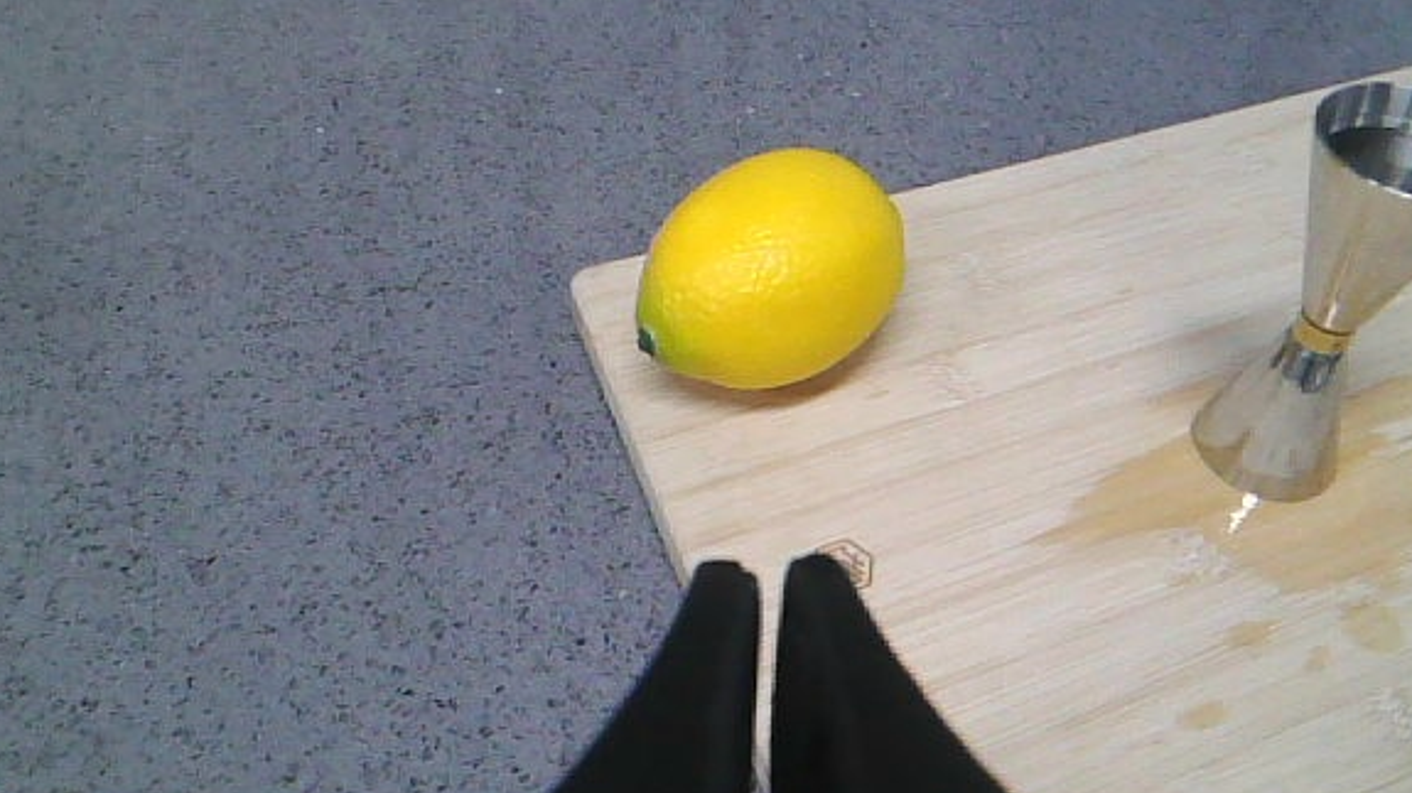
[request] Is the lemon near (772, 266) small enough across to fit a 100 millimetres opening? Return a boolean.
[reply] True
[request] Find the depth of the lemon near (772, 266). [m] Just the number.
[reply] 0.332
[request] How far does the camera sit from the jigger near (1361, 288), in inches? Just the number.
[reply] 11.8
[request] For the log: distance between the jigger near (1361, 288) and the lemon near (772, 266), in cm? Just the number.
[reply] 14.8
